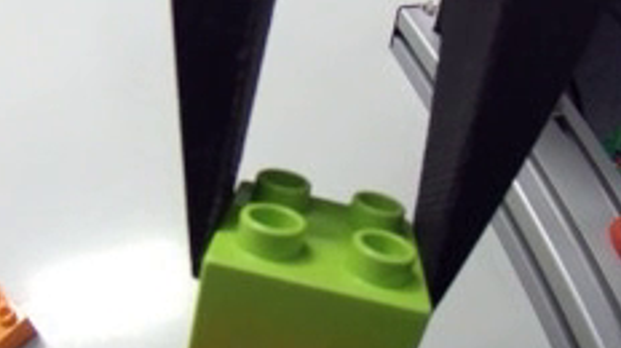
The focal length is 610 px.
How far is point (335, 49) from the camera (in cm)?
41.5
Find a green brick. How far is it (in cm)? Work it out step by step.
Location: (311, 303)
Edge pixels: (205, 262), (426, 317)
Size in pixels = √((426 − 205)² + (317 − 262)²) = 228 px
Actual size ≈ 3.0 cm
Depth = focal length × actual size / size in pixels = 610 × 3.0 / 228 = 8.0 cm
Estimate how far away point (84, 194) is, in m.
0.346
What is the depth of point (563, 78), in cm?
7.6
